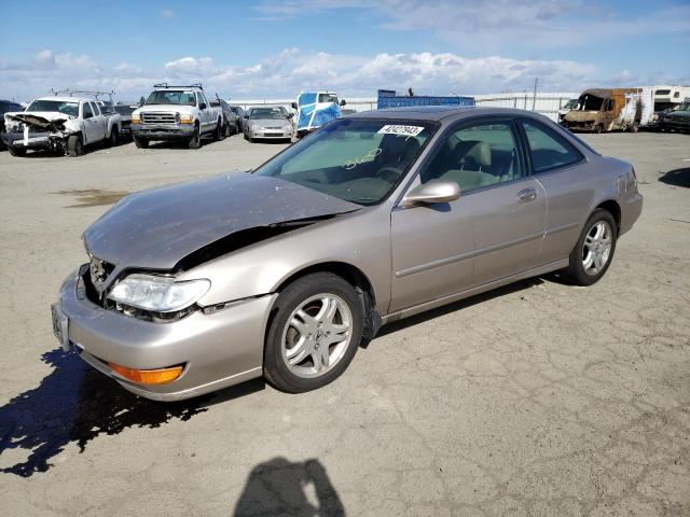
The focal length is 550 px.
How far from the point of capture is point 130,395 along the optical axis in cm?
316

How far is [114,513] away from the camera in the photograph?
7.44 ft

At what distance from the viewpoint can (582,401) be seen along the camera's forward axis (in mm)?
3084

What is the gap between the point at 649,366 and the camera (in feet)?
11.4

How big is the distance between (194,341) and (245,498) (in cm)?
73

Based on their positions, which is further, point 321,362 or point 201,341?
point 321,362

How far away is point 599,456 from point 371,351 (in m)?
1.50

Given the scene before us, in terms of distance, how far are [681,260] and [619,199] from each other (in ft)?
4.93

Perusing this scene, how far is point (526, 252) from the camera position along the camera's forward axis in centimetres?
412

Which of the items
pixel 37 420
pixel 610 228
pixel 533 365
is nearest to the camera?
pixel 37 420

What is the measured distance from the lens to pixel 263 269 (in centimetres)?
279

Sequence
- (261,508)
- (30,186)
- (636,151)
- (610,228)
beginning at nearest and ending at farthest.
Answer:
(261,508) → (610,228) → (30,186) → (636,151)

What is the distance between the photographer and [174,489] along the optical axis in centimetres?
240

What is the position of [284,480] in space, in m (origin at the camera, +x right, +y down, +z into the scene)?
(-0.27, 0.99, 2.45)

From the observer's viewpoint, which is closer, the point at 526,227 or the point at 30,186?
the point at 526,227

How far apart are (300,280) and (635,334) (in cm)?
254

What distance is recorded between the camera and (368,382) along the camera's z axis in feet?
10.7

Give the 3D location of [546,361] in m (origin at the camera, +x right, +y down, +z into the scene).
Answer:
(1.29, 0.66, 3.54)

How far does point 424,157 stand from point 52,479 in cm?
268

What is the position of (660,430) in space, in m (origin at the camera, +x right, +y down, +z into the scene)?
(1.61, 0.88, 2.82)

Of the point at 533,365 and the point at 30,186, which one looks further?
the point at 30,186

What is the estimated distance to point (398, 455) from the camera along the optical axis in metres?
2.62

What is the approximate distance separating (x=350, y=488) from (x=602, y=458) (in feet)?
3.96
